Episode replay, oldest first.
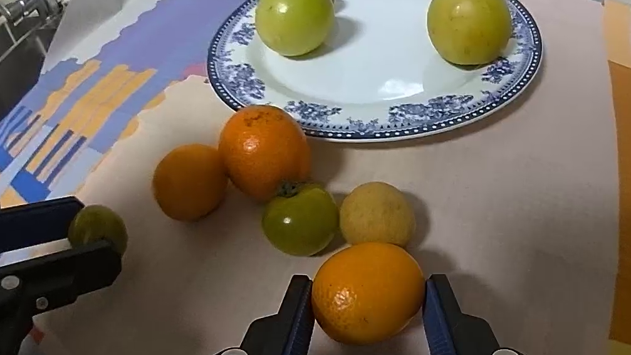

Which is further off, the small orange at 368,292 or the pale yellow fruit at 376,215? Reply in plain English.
The pale yellow fruit, I'd say.

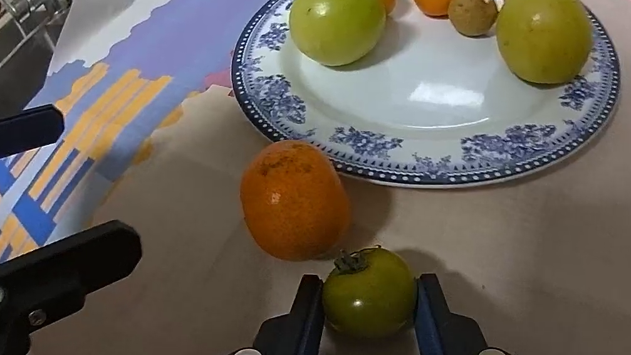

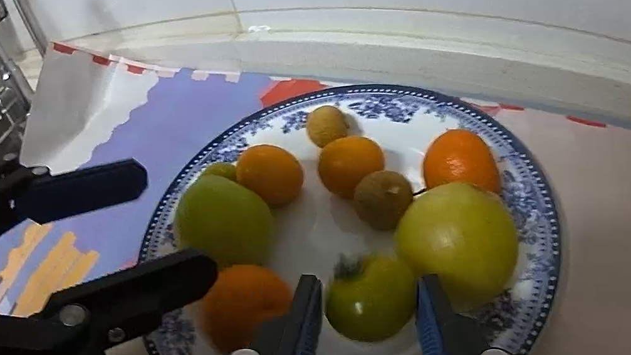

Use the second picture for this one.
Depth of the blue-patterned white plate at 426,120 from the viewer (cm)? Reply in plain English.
Looks like 17.3 centimetres.

